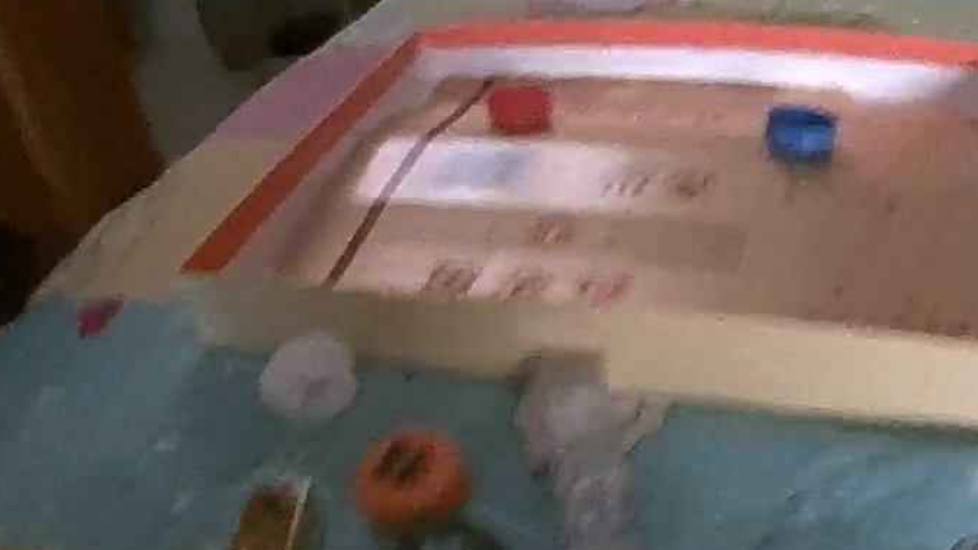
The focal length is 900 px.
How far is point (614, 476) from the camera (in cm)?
22.3
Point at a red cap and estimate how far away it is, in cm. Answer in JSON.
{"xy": [518, 109], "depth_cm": 39.6}
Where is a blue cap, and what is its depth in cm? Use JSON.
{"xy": [801, 131], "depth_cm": 33.9}
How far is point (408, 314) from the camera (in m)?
0.271
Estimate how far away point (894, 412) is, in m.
0.242
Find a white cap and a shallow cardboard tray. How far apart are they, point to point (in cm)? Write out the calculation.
White cap: pixel (308, 375), depth ≈ 28.0 cm
Shallow cardboard tray: pixel (827, 385), depth ≈ 24.2 cm
Offset in the image plane ≈ 15.5 cm
Depth offset = 28.0 - 24.2 = 3.8 cm
Total distance = sqrt(offset in the image plane^2 + depth offset^2) = sqrt(15.5^2 + 3.8^2) = 16.0 cm
